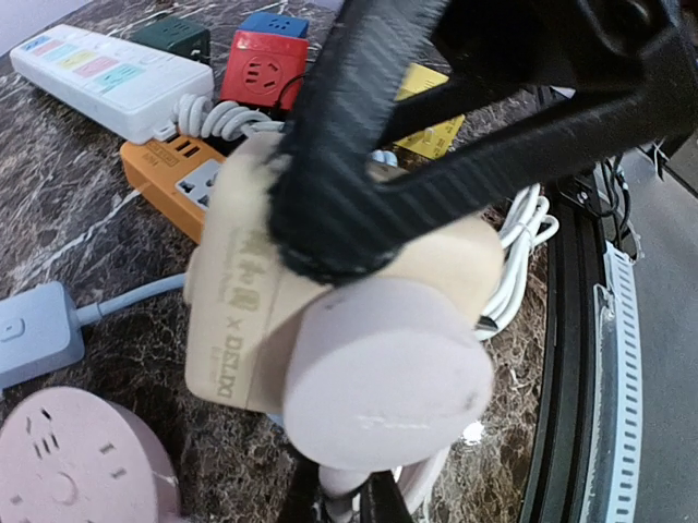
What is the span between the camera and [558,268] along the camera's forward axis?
29.7 cm

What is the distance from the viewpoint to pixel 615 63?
0.043 m

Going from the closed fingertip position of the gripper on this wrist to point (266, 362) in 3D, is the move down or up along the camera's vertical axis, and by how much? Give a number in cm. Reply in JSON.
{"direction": "up", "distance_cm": 3.5}

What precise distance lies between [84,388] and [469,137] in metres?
0.400

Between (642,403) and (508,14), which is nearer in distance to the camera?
(508,14)

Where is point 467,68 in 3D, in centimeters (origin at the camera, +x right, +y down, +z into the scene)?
(4.2, -6.4, 10.8)

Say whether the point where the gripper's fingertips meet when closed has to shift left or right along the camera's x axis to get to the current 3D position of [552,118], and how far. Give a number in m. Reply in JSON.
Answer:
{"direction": "right", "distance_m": 0.030}

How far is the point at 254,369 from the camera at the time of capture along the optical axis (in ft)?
0.233

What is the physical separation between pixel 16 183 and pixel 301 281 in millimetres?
312

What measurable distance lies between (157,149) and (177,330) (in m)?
0.124

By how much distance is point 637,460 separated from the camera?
0.211 meters

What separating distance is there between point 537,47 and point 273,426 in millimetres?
204

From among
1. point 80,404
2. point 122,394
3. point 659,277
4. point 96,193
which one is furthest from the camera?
point 659,277

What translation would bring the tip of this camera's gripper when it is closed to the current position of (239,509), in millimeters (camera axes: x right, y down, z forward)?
(-54, 74, 68)

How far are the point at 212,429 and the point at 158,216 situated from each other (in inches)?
5.80

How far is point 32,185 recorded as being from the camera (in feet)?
0.739

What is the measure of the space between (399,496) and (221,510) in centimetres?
14.0

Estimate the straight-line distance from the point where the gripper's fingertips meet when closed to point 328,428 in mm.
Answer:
46

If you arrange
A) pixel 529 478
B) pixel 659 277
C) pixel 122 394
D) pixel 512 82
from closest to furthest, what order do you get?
pixel 512 82, pixel 122 394, pixel 529 478, pixel 659 277

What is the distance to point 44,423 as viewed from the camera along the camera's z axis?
0.415 feet

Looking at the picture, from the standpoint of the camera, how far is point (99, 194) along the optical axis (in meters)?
0.236

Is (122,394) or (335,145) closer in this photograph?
(335,145)

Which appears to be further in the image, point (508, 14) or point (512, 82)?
point (512, 82)

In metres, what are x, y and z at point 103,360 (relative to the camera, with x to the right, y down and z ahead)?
(-0.137, 0.056, 0.182)

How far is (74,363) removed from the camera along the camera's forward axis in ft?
0.576

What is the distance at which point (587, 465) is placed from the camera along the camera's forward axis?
20.5 cm

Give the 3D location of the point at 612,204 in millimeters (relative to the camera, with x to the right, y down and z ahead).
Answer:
(323, -69, 358)
